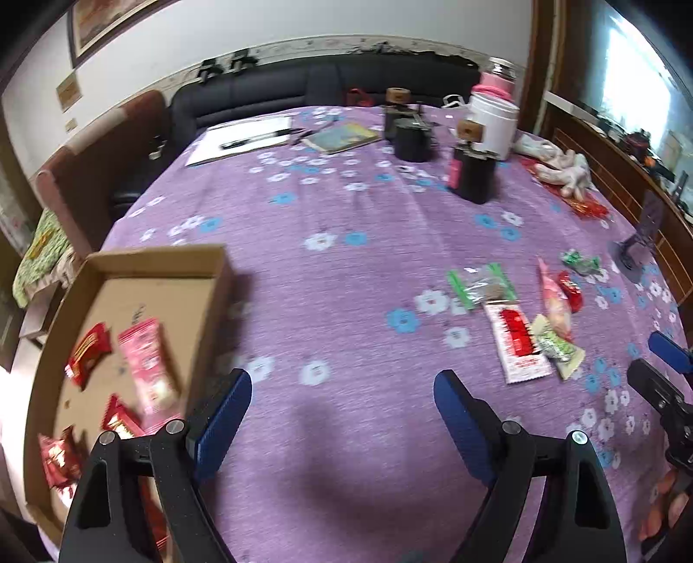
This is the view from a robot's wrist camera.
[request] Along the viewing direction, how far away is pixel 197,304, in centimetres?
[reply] 19.9 centimetres.
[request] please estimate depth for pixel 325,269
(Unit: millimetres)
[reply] 219 millimetres.
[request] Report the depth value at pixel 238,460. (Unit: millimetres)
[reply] 134 millimetres.
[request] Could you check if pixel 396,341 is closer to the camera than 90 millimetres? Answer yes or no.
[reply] No.
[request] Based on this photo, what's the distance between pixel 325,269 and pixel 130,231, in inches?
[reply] 11.1 inches.
